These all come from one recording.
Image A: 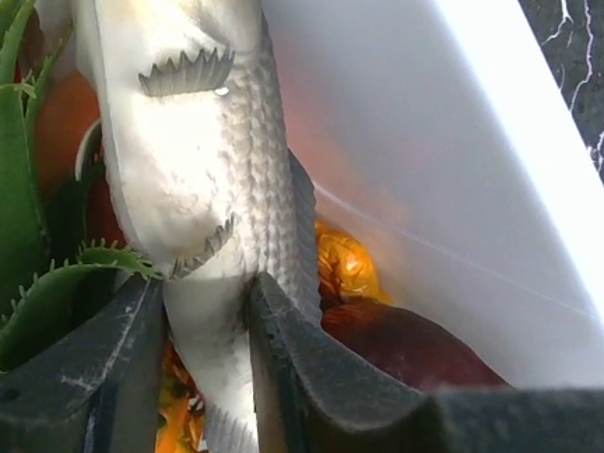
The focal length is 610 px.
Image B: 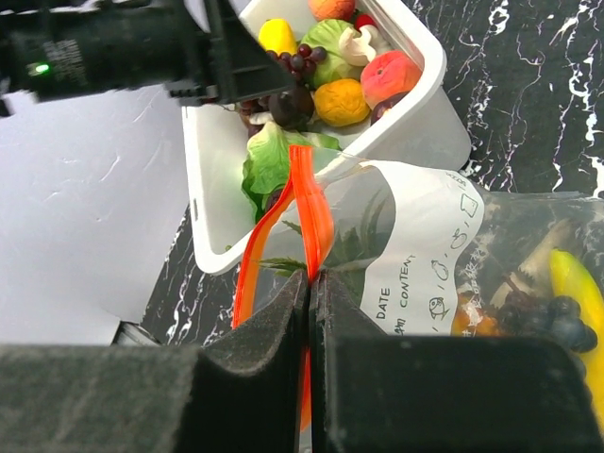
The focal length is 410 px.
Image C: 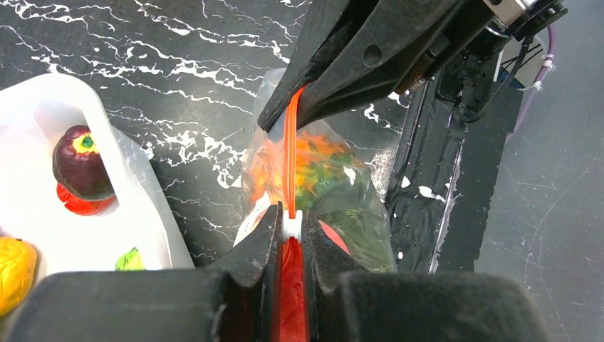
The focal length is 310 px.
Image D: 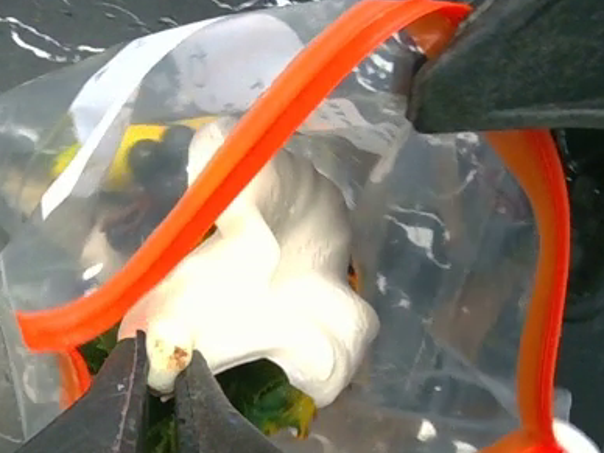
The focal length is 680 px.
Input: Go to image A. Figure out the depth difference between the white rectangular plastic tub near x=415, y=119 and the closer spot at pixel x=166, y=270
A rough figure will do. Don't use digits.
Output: One inch
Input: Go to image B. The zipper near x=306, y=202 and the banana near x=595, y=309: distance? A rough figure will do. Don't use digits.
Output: Ten inches
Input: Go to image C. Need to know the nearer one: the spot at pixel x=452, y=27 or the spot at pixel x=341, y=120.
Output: The spot at pixel x=452, y=27
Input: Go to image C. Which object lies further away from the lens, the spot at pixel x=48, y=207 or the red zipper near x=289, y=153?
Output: The spot at pixel x=48, y=207
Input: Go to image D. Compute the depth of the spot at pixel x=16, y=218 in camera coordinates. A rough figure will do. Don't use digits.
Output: Fourteen inches
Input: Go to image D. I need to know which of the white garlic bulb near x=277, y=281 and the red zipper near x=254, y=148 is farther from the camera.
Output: The white garlic bulb
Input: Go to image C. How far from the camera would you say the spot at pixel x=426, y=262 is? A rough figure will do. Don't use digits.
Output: Fifteen inches
